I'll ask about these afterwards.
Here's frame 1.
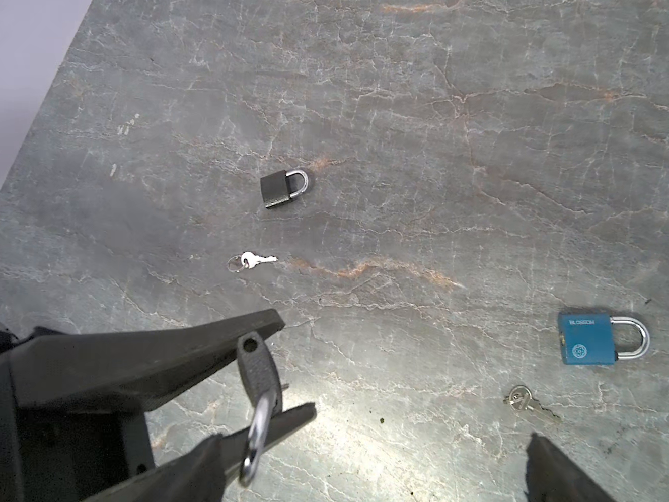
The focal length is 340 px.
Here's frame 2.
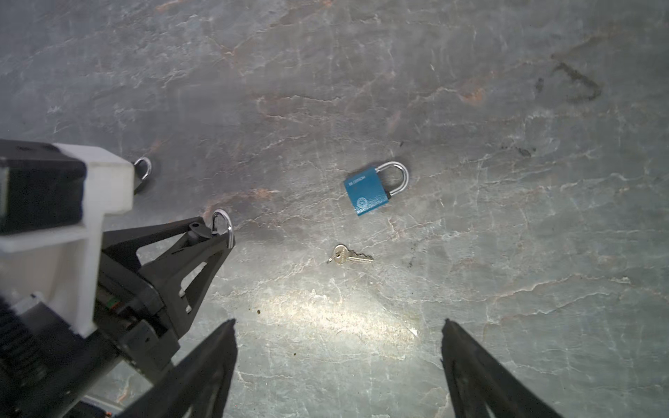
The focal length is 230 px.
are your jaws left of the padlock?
yes

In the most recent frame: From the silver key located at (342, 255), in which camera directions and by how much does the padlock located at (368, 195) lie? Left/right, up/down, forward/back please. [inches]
right 1.0 inches, up 2.3 inches, back 0.8 inches

